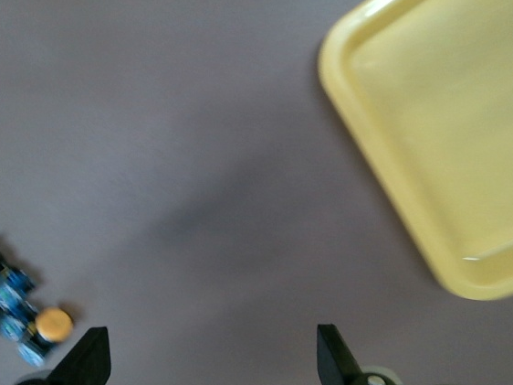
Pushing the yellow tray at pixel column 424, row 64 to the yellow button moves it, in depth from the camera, farther
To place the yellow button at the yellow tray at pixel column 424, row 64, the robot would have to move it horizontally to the right in the image.
